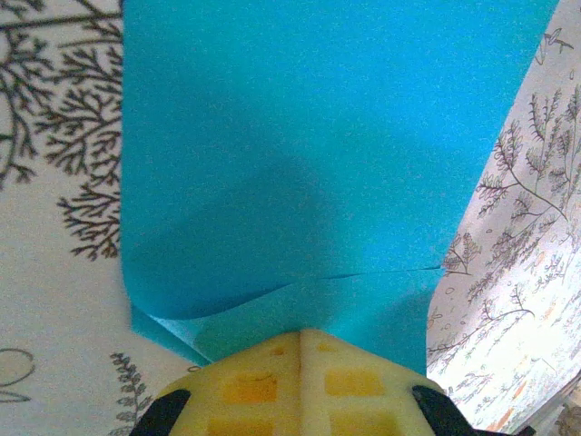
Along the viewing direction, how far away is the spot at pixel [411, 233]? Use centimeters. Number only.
10.3
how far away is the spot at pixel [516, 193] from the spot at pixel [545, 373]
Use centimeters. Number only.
32.9
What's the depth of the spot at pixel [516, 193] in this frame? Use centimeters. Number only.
13.6
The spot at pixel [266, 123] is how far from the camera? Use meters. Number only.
0.064
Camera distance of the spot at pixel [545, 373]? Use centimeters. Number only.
36.0
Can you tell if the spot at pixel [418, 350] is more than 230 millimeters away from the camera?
no
